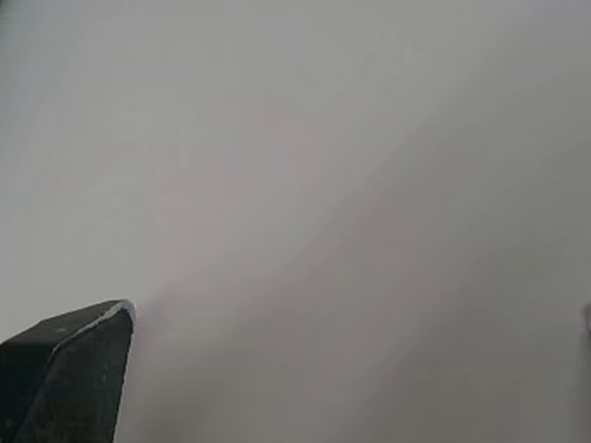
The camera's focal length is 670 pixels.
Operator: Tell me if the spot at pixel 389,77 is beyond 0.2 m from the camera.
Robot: No
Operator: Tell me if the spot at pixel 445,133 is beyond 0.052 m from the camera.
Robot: Yes
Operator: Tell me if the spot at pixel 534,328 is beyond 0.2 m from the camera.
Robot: No
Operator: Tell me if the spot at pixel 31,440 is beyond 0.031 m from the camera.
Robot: Yes
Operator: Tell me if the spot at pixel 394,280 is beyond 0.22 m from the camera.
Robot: No
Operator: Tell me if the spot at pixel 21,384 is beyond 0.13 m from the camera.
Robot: No
